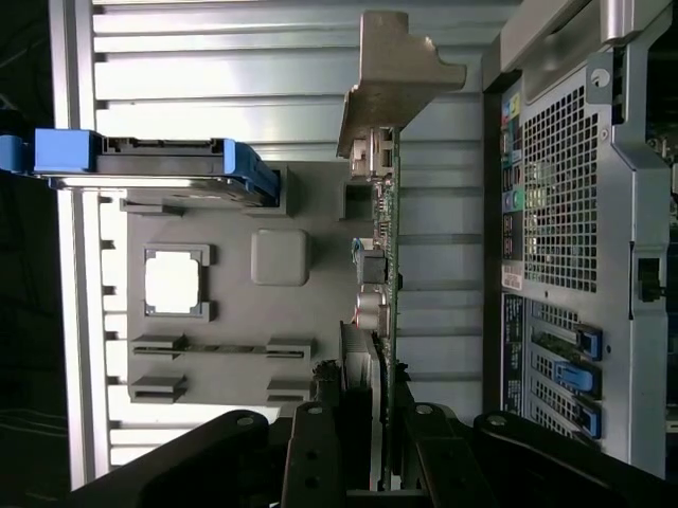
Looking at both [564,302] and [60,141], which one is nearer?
[60,141]

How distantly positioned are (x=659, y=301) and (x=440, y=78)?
0.161 metres

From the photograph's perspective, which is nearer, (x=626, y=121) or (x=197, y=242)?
(x=626, y=121)

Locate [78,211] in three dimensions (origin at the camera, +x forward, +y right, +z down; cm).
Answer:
(35.6, -22.3, -4.2)

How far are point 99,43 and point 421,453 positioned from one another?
41.2cm

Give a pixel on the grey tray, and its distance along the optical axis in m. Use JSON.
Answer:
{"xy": [229, 340], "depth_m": 0.350}

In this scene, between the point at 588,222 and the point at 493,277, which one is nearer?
the point at 588,222

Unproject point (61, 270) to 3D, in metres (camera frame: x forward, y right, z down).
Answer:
(0.358, -0.239, 0.010)

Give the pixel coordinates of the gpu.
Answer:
(389, 242)

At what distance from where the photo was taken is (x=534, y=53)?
0.274m

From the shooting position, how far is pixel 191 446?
90 millimetres

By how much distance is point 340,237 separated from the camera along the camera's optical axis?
346 millimetres

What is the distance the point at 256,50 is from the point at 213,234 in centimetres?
15.9

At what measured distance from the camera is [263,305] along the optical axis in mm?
349

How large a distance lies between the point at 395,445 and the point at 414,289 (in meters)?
0.237

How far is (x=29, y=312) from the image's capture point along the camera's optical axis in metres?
1.218

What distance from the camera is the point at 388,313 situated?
13.6 cm

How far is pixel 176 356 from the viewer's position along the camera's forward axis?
0.329 m

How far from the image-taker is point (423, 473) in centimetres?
8.1
